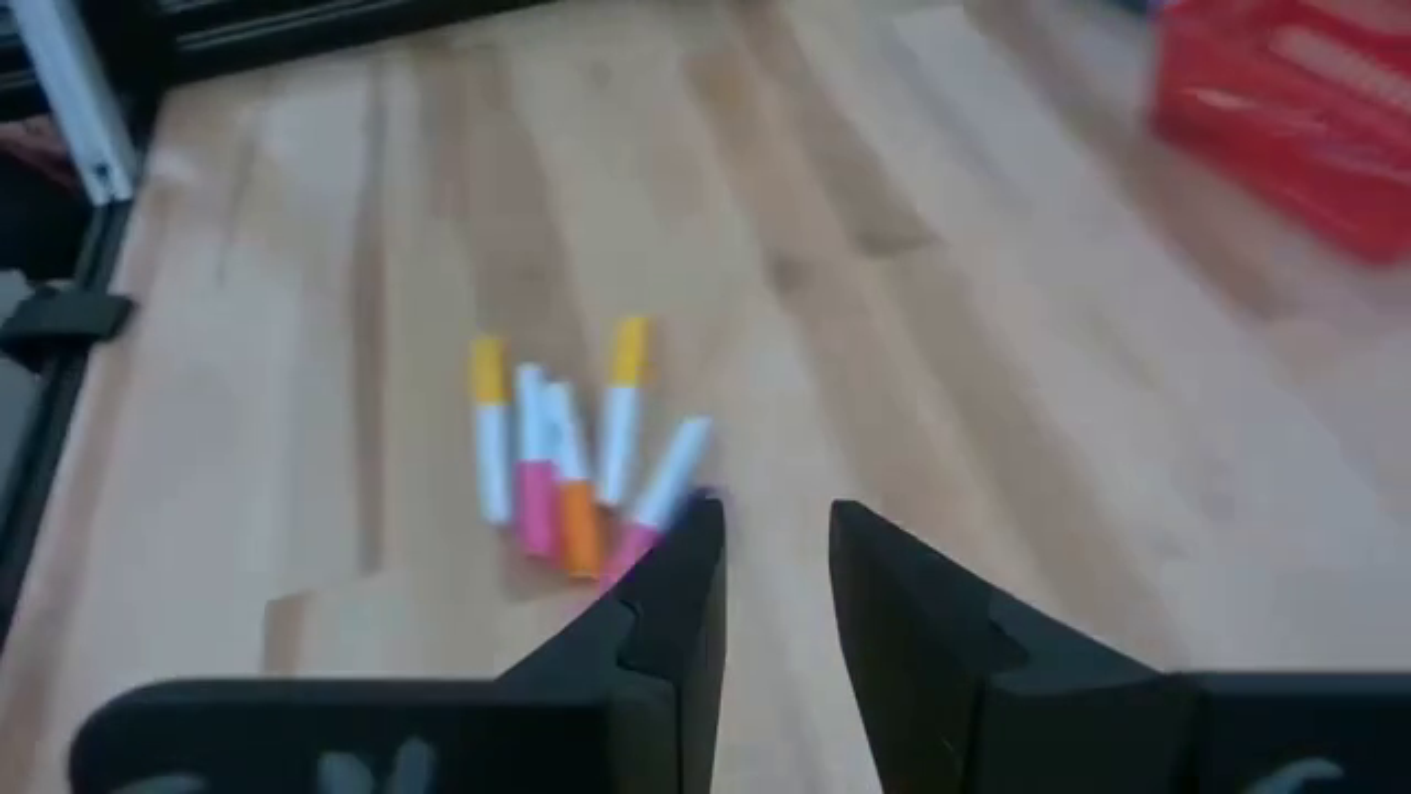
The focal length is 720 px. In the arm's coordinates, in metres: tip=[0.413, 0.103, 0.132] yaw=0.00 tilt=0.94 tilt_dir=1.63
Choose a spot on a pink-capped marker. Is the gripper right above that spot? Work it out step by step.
Pink-capped marker: at (536, 492)
Where the gripper would land: (772, 702)
Gap right in the picture ≈ -0.084 m
Gap up in the picture ≈ 0.072 m
Picture right, in the arm's axes = (cos(yaw), sin(yaw)) = (cos(0.00), sin(0.00)) = (1.000, 0.000)
Picture up, in the arm's axes = (-sin(yaw), cos(yaw)) = (0.000, 1.000)
Move = gap right × picture right + gap up × picture up = -0.084 × (1.000, 0.000) + 0.072 × (0.000, 1.000) = (-0.084, 0.072) m
Goal = tip + move = (0.413, 0.103) + (-0.084, 0.072) = (0.329, 0.175) m
Distance to move = √((-0.084)² + 0.072²) = 0.111 m
Lined up (within 0.02 m)? 0.111 ≥ 0.02, so no
